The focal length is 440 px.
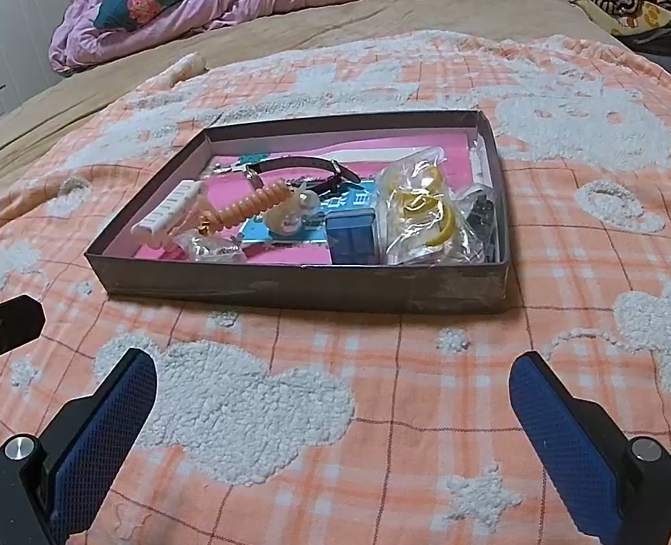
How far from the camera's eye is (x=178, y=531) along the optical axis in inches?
7.32

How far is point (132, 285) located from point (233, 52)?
877mm

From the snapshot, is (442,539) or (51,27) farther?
(51,27)

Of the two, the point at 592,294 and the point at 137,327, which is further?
the point at 137,327

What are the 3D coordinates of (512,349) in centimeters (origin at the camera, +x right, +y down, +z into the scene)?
(9.9, 4.5, 23.1)

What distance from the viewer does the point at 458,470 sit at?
7.44 inches

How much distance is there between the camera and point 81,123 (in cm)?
78.1

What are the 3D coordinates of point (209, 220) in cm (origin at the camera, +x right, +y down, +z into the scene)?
(-9.2, -3.7, 31.0)

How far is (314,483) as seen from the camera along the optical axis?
20.2cm

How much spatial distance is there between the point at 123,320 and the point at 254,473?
16.3 cm

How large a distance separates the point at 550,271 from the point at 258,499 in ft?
0.727

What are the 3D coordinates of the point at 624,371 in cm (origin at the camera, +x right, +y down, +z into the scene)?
(15.8, 5.8, 20.0)

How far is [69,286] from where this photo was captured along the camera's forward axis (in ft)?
1.106

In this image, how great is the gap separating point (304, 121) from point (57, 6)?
113.53 inches

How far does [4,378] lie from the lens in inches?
10.71

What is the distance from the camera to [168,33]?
1.368 meters

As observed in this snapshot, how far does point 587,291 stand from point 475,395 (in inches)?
4.03

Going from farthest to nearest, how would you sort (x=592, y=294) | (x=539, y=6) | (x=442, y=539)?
(x=539, y=6) > (x=592, y=294) > (x=442, y=539)

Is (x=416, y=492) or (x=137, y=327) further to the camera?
(x=137, y=327)

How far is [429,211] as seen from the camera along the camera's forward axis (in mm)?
266

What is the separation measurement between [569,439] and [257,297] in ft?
0.747

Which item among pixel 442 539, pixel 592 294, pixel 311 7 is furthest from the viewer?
pixel 311 7

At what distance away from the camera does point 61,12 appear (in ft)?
6.893
